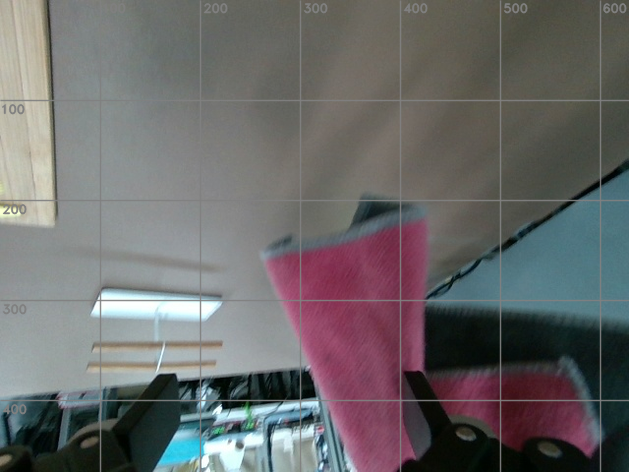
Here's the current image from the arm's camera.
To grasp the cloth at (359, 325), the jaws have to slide right.
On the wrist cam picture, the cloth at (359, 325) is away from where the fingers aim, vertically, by 2 centimetres up.
